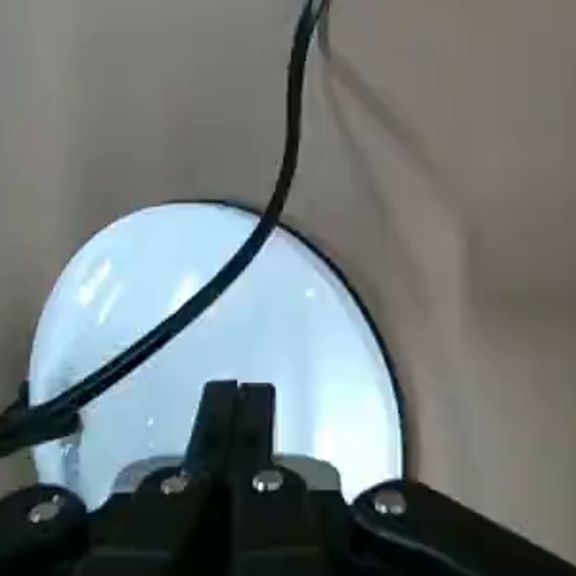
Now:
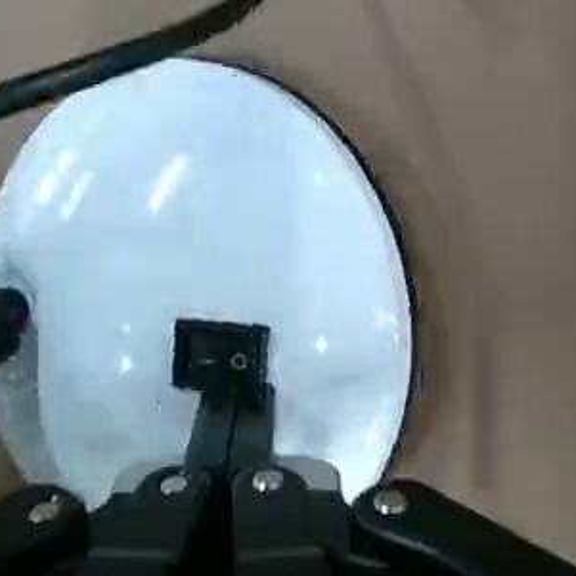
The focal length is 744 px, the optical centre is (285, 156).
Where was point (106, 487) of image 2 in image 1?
hidden
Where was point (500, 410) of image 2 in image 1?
[471, 479]
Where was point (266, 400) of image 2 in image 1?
on the gripper
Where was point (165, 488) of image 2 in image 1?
on the gripper
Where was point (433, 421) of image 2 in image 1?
hidden
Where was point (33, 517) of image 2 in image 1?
on the gripper
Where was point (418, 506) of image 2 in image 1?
on the gripper
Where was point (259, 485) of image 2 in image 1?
on the gripper
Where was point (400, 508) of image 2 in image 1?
on the gripper
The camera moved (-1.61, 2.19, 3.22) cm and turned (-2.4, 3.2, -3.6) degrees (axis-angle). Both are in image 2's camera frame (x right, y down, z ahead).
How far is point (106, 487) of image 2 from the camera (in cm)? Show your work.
In image 1: hidden, so can't triangulate
Estimated depth ≈ 20.6 cm
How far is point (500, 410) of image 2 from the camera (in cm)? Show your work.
In image 1: (471, 479)
Lens distortion: small
Corrected for the turn = (471, 479) rotated by (2.4, -3.2, 3.6) degrees = (406, 449)
Parallax in x = 406 − 500 = -94 px
Pixels from centre = 406 − 285 = 121 px
Depth = (focal length × move right − pixels from centre × move ahead) / parallax = (744 × (-1.61) − 121 × 3.22) / (-94) = (-1197.84 − 389.62) / (-94) = -1587.46 / (-94) = 16.9 cm
